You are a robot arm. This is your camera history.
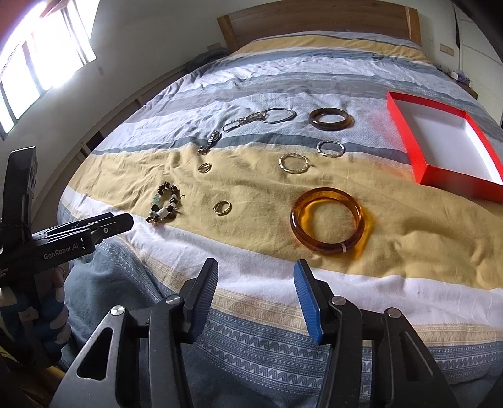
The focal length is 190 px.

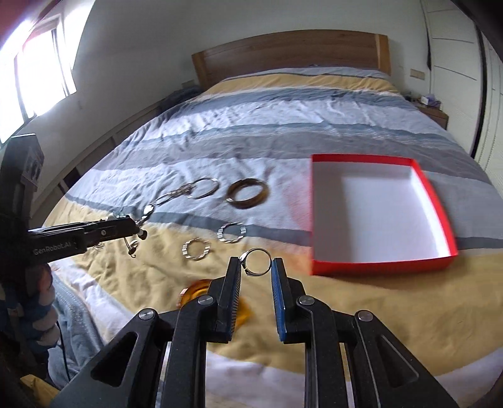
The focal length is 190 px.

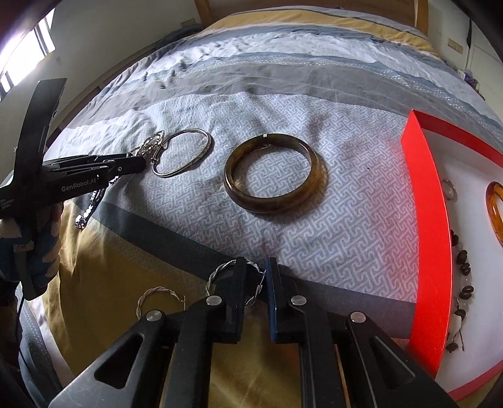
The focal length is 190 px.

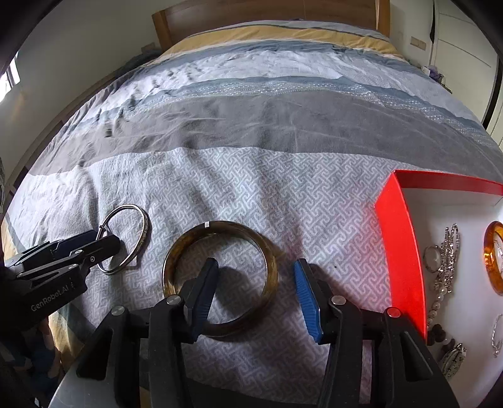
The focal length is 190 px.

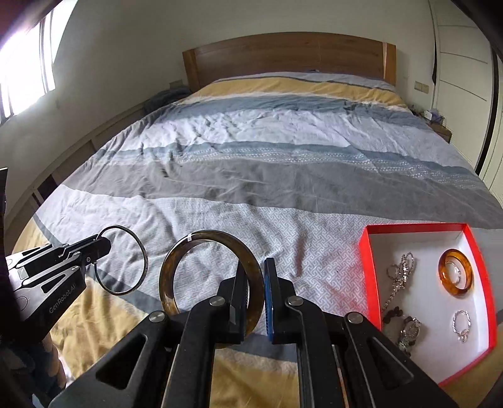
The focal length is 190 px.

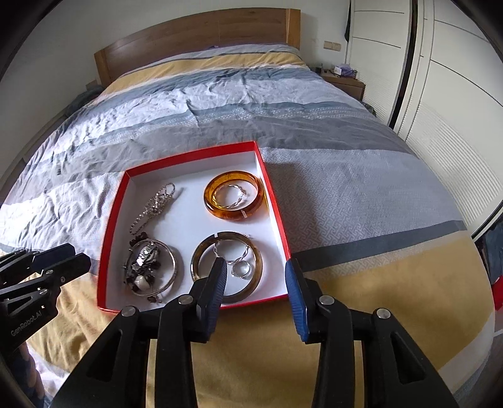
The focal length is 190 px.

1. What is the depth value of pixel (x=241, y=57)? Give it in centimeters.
Pixel (x=241, y=57) sits about 94.5 centimeters away.
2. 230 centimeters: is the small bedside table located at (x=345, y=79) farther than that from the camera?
no
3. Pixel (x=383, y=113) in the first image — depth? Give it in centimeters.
I'd estimate 26.4 centimeters.
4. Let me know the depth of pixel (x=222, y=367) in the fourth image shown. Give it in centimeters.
The camera is 8.2 centimeters from pixel (x=222, y=367) in the fourth image shown.
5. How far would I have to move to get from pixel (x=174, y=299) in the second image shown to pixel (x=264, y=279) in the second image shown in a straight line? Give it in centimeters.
I'd say 12.1 centimeters.
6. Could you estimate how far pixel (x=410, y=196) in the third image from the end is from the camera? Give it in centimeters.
The camera is 10.1 centimeters from pixel (x=410, y=196) in the third image from the end.
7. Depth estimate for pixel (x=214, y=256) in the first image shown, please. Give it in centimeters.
About 19.2 centimeters.
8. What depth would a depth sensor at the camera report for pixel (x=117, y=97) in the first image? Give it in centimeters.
Close to 104.5 centimeters.
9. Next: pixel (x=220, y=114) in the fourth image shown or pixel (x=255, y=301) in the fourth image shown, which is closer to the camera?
It looks like pixel (x=255, y=301) in the fourth image shown is nearer.
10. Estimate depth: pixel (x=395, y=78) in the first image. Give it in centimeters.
I'd say 38.5 centimeters.
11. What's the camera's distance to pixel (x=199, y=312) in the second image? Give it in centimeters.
Looks like 6.8 centimeters.
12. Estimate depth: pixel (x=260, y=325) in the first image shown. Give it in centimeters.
I'd estimate 13.5 centimeters.
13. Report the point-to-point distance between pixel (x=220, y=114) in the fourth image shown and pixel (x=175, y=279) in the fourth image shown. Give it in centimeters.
They're about 19.6 centimeters apart.
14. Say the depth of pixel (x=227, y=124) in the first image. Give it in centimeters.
The camera is 35.0 centimeters from pixel (x=227, y=124) in the first image.
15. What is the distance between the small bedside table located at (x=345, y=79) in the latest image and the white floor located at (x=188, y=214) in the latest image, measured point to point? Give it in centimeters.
I'd say 160.2 centimeters.
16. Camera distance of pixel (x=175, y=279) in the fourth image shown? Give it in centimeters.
Approximately 11.4 centimeters.
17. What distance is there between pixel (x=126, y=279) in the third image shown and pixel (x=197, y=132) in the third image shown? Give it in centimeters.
It comes to 16.1 centimeters.
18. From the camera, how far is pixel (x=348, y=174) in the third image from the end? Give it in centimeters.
Somewhere near 13.6 centimeters.
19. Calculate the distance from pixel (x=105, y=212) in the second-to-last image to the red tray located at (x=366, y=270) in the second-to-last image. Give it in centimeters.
Somewhere around 49.8 centimeters.
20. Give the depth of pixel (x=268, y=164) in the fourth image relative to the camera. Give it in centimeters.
Close to 15.2 centimeters.
